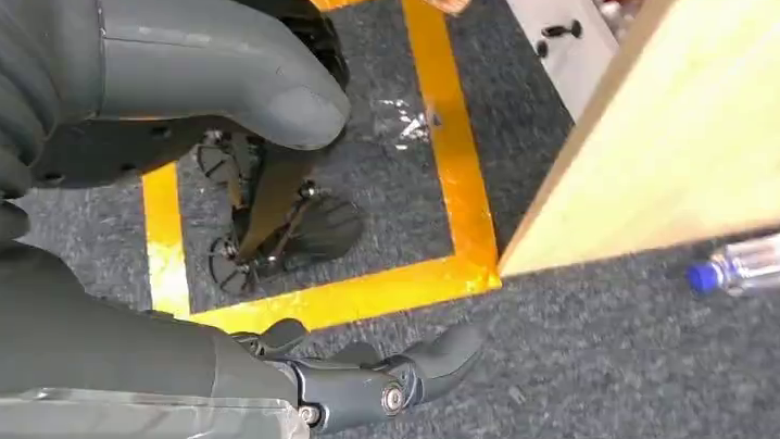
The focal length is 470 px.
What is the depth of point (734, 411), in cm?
58.5
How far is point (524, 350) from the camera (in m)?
0.638
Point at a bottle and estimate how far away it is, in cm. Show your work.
Position in the image: (752, 265)
Endpoints: (747, 240), (756, 289)
Size in the image = √((756 − 747)² + (289 − 240)²) = 50 px
Real size ≈ 6.2 cm
Depth = focal length × real size / size in the image = 470 × 6.2 / 50 = 58.3 cm
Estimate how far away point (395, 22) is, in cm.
78.5
